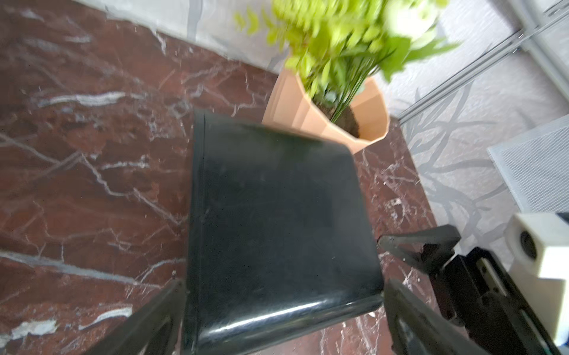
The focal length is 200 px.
How far into the scene is the spot at pixel (80, 329), counting from the camera? Measure in millimeters. 216
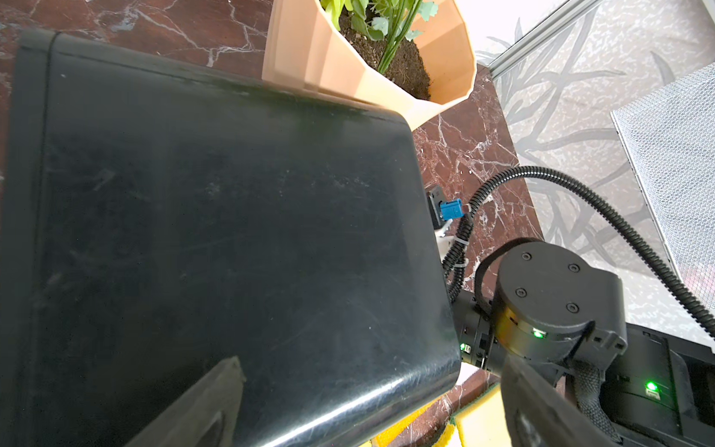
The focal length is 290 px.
How far into the scene is the spot at pixel (252, 355), counting from the camera? Measure in millimeters. 117
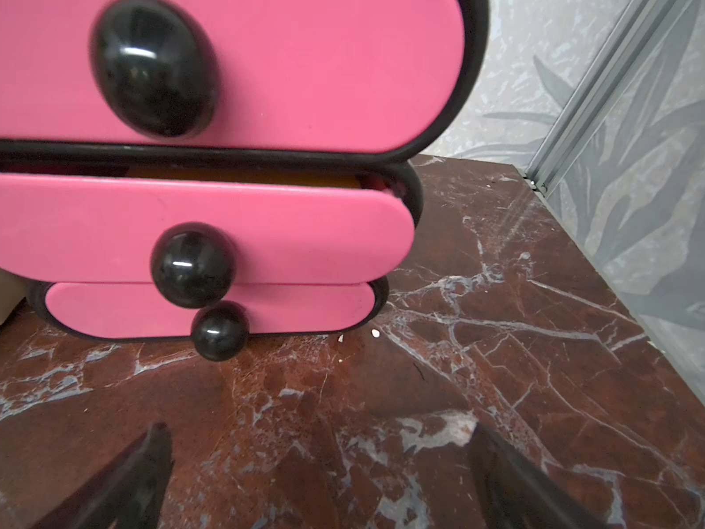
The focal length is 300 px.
How far into the scene is the spot at pixel (212, 36), counting from the camera? Measure in millimeters. 75
